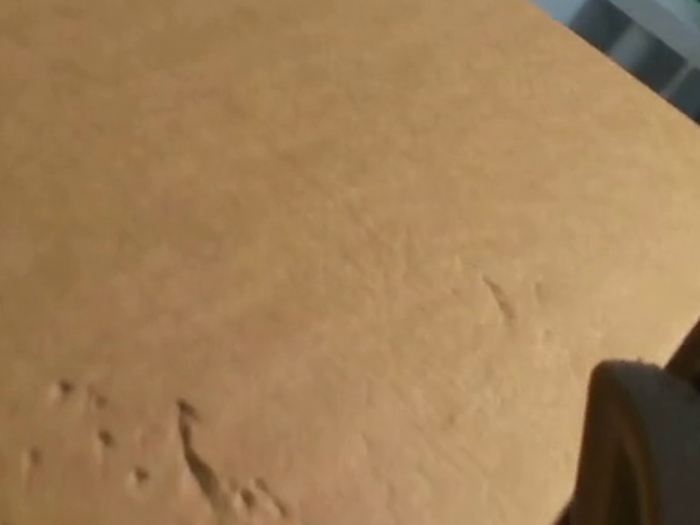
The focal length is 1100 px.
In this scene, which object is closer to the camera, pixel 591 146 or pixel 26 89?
pixel 26 89

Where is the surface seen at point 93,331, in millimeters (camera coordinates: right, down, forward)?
(-44, 12, 189)

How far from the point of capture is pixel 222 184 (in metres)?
0.229

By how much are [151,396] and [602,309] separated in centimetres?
11.6

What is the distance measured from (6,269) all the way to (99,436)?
0.036m

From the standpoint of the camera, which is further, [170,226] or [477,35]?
[477,35]

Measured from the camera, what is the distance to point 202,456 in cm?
18.1

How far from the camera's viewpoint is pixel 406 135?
0.272m

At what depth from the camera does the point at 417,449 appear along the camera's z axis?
0.203 metres

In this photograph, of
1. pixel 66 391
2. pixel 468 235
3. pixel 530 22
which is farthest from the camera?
pixel 530 22

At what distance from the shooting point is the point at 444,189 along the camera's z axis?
0.862ft

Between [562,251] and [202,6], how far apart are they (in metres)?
0.106

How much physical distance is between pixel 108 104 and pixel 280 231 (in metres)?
0.046

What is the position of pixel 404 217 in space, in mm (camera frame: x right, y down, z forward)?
(12, -10, 249)

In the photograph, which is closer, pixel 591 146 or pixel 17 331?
pixel 17 331

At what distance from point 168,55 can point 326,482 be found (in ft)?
0.368

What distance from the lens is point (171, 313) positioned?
0.199 metres

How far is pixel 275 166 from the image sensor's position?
241 mm

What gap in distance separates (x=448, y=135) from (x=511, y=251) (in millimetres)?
40

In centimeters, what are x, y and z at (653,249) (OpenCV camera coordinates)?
(7.5, -0.3, 28.3)

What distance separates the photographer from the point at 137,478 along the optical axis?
6.86 inches

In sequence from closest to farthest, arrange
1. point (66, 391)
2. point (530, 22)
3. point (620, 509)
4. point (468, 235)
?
1. point (620, 509)
2. point (66, 391)
3. point (468, 235)
4. point (530, 22)

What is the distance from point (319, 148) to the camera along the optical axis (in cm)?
25.2
